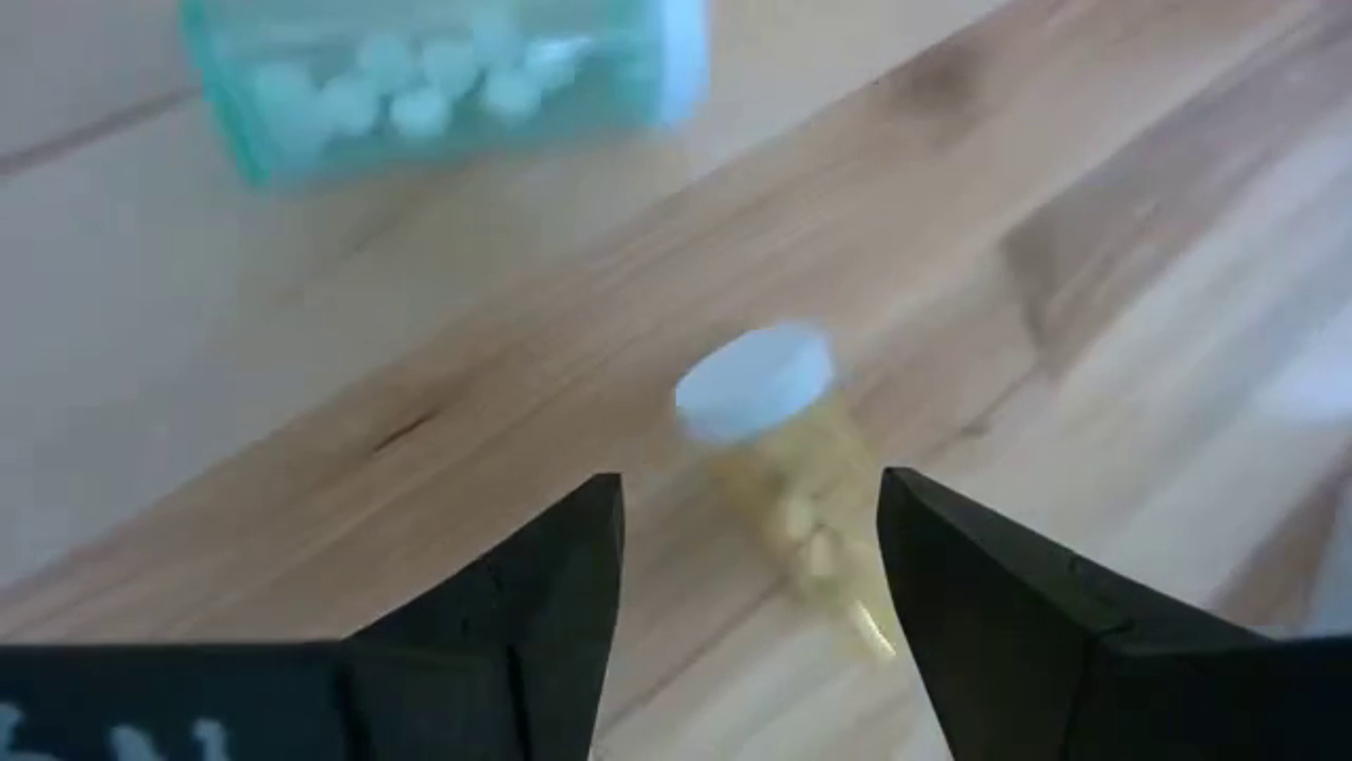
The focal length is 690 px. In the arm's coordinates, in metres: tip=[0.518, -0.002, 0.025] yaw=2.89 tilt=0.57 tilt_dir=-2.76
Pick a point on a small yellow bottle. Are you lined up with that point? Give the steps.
Small yellow bottle: at (786, 459)
Spot straight below the gripper: (686, 478)
Offset right in the picture ~ 0.021 m
Offset up in the picture ~ 0.002 m
Picture right, in the arm's axes = (cos(yaw), sin(yaw)) = (cos(2.89), sin(2.89)) = (-0.969, 0.249)
Picture up, in the arm's axes = (-sin(yaw), cos(yaw)) = (-0.249, -0.969)
Move = offset right * picture right + offset up * picture up = 0.021 * (-0.969, 0.249) + 0.002 * (-0.249, -0.969) = (-0.021, 0.003) m
Goal = tip + move = (0.518, -0.002) + (-0.021, 0.003) = (0.497, 0.001) m
Distance to move = sqrt((-0.021)**2 + 0.003**2) = 0.021 m
Lined up (within 0.02 m)? 0.021 >= 0.02, so no
